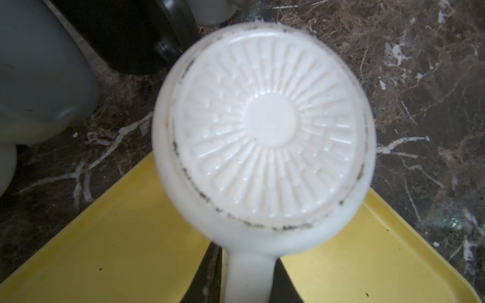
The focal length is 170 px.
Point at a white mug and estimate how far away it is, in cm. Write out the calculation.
Pixel: (263, 134)
Endpoints: (209, 35), (319, 244)
Apparent size = √((319 - 209)² + (244 - 35)²) = 236 px
True size ≈ 8.4 cm
Depth = focal length × true size / apparent size = 170 × 8.4 / 236 = 6.1 cm
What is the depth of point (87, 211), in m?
0.118
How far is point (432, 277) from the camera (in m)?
0.140
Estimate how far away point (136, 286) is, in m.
0.121
